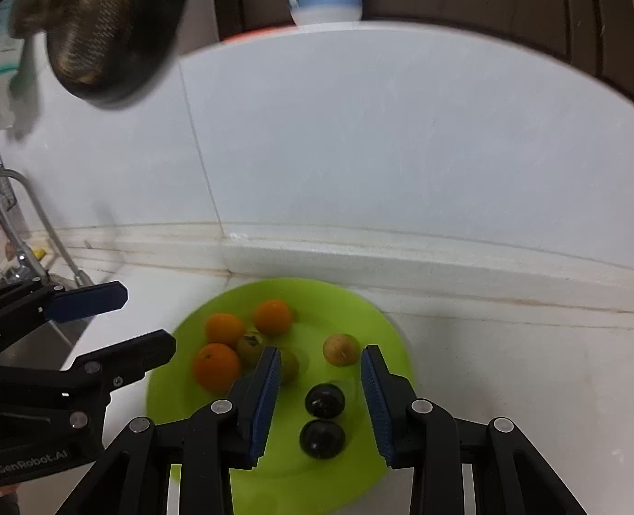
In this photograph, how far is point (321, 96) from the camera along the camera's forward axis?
0.630ft

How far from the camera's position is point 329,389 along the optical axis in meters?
0.18

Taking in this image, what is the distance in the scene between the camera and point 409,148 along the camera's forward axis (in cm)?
20.3

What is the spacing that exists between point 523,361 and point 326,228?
23.2 centimetres

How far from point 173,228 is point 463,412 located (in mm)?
364

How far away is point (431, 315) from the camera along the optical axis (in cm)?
25.3

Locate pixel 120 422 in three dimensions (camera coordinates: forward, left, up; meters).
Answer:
(0.179, 0.183, -0.148)

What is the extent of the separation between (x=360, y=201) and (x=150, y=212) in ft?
0.85

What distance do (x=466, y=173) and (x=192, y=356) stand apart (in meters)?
0.28

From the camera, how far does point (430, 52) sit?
14.9 cm

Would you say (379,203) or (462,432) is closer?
(462,432)

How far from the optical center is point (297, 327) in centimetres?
24.8

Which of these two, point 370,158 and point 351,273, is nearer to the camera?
point 370,158

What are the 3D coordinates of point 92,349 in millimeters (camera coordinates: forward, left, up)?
(246, 270, -104)

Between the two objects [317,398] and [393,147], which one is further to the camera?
[393,147]

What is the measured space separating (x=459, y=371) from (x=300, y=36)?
29.4cm

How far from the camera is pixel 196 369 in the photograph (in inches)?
7.63

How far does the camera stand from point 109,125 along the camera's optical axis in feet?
0.77

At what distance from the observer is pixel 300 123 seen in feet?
0.69

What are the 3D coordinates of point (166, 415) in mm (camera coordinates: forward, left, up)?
(176, 121, -124)

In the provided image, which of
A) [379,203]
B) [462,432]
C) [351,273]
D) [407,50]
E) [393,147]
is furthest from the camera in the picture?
[351,273]

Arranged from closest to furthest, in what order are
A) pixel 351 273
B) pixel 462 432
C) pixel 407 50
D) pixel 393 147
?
pixel 462 432 → pixel 407 50 → pixel 393 147 → pixel 351 273

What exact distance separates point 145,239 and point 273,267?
0.631 ft
